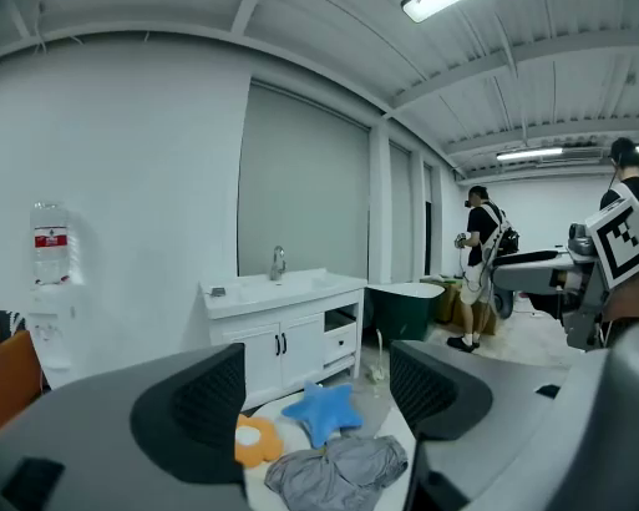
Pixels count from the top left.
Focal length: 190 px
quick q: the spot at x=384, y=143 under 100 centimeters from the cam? No
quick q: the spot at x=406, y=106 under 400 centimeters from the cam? Yes
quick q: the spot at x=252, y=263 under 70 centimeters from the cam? No
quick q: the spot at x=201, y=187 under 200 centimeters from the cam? Yes
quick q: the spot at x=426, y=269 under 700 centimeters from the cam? Yes
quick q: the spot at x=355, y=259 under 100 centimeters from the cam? No
